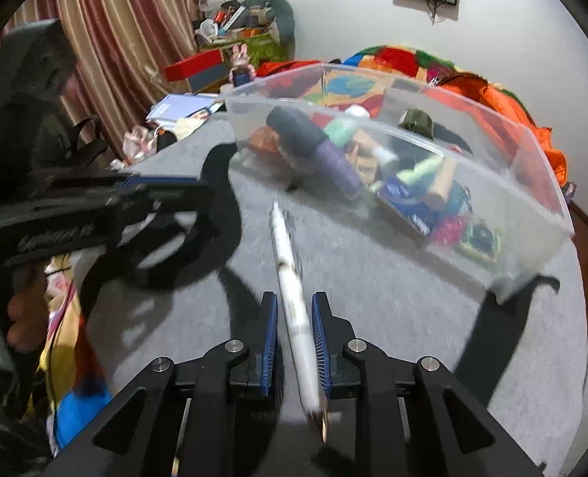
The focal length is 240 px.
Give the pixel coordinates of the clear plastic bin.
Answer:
(545, 177)

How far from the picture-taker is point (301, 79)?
0.223 meters

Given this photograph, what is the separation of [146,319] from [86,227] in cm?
7.7

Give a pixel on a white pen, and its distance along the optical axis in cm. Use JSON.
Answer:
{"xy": [290, 286], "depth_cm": 12.0}

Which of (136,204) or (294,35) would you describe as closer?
(136,204)

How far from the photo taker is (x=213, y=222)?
6.57 inches

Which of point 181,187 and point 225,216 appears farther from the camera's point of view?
point 225,216

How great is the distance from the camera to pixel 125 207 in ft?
0.271

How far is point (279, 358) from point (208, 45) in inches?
80.01

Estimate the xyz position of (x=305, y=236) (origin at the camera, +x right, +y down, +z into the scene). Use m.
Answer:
(0.007, -0.001, 0.154)

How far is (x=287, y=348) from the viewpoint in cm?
10.9

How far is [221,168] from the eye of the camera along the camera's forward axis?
0.698ft

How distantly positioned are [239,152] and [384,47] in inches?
30.48

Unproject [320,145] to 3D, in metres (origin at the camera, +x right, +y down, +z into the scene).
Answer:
(0.017, -0.058, 0.141)

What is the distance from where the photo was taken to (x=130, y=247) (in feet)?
0.512

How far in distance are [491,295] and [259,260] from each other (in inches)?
6.13

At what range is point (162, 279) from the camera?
137 mm

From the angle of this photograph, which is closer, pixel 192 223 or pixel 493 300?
pixel 493 300

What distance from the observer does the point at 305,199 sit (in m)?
0.176
